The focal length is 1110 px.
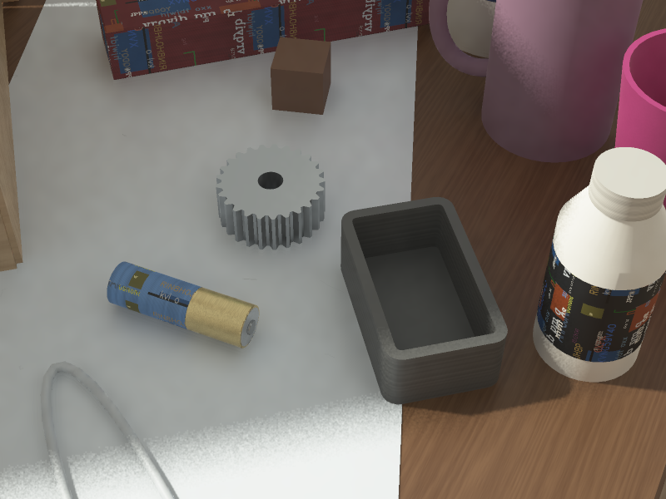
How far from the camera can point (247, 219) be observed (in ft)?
1.788

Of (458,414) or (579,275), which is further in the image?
(458,414)

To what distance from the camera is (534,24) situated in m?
0.547

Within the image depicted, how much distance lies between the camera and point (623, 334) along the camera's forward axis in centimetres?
48.0

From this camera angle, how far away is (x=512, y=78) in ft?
1.896

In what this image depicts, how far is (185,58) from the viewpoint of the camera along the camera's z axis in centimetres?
65.3

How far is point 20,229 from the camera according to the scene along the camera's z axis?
1.861ft

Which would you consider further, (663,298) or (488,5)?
(488,5)

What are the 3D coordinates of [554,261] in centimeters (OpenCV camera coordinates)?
(9.5, 0.5, 47.3)

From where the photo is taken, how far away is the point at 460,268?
521mm

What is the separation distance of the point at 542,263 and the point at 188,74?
0.793 feet

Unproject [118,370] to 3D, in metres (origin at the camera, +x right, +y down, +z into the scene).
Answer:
(-0.098, 0.055, 0.506)

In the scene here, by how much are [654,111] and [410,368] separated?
161 millimetres

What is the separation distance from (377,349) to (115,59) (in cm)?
26.0

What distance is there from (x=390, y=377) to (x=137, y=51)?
0.886 feet

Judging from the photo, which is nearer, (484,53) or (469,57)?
(469,57)

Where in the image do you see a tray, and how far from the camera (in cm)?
[421,300], 53.2 cm

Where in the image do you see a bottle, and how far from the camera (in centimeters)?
[604, 269], 45.0 centimeters

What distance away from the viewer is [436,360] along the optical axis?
476mm
